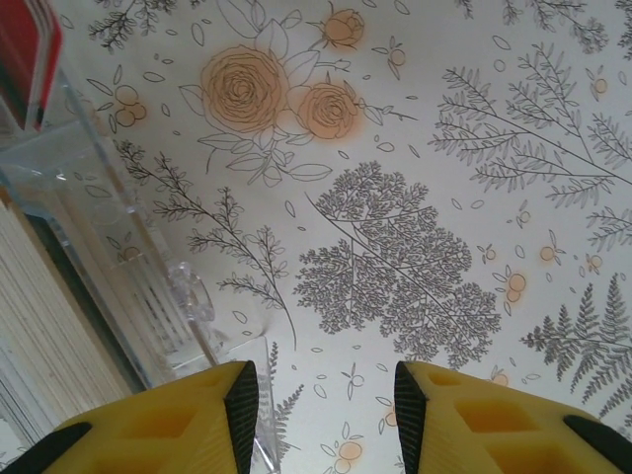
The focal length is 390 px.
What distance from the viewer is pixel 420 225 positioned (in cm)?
20.3

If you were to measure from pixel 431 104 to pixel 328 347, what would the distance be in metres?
0.137

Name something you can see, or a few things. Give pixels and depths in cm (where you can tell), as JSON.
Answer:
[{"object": "red credit card", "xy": [25, 50], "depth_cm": 7.5}, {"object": "clear slotted rack", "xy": [109, 227]}]

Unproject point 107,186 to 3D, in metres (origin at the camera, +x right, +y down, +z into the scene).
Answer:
(-0.097, -0.024, 0.175)

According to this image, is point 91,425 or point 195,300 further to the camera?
point 195,300

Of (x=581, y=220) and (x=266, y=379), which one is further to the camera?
(x=581, y=220)

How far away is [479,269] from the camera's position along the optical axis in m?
0.213

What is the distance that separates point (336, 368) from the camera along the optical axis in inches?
8.10

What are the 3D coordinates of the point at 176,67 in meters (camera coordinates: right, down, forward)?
(-0.065, -0.077, 0.173)

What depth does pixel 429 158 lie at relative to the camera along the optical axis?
0.199 meters

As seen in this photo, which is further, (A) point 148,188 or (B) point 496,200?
(B) point 496,200

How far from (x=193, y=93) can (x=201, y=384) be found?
0.467ft

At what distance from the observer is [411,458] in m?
0.079

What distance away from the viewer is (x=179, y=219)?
182 mm

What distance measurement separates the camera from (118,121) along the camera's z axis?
0.565 feet

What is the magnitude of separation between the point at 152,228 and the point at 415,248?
5.20 inches

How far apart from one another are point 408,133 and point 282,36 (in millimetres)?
77

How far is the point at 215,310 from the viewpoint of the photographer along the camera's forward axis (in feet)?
0.626
